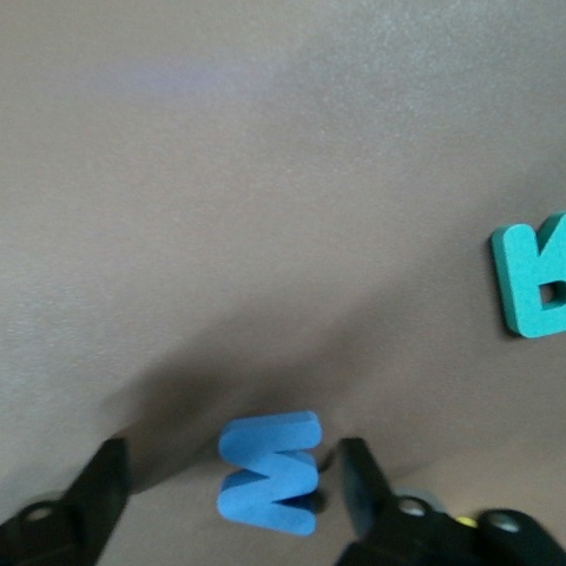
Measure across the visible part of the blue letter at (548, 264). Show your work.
True size ≈ 3.1 cm
Endpoints: (541, 229), (561, 331)
Size in pixels = √((561 - 541)² + (331 - 229)²) = 104 px
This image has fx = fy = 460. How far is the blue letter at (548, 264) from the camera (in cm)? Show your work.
Distance from the camera = focal length · true size / size in pixels = 460 · 3.1 / 104 = 13.7 cm
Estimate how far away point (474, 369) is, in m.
0.144
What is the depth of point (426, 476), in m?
0.149
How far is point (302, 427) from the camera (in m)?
0.142
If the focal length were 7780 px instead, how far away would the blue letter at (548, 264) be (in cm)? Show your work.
Distance from the camera = focal length · true size / size in pixels = 7780 · 3.1 / 104 = 231.9 cm
